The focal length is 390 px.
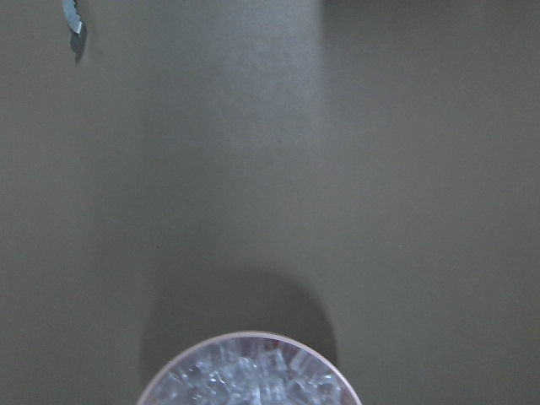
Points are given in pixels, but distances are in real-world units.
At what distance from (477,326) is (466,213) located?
120mm

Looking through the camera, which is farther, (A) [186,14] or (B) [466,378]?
(A) [186,14]

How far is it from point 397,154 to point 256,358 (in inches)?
10.04

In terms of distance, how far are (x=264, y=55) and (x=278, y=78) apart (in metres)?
0.031

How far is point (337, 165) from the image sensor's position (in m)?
0.424

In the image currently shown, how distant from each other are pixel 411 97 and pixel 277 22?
17.0 centimetres

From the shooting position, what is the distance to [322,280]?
41.6cm

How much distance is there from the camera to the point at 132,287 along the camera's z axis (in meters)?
0.416

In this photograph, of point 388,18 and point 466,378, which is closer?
point 466,378

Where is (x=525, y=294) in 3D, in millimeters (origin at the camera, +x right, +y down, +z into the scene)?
(270, 99, 413)

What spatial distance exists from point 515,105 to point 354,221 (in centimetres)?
22.0

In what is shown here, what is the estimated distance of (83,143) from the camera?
1.398ft

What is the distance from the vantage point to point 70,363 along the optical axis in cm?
41.0

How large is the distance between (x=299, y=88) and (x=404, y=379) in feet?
1.081

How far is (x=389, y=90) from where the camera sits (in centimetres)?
43.0

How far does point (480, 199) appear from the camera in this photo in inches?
16.55

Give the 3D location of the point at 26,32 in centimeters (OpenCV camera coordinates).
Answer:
(-27.4, -18.9, 43.5)

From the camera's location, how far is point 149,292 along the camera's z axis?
0.416 m

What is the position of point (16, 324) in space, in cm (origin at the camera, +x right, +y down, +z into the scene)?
(-27.1, 13.1, 41.3)

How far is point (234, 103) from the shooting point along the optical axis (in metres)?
0.429
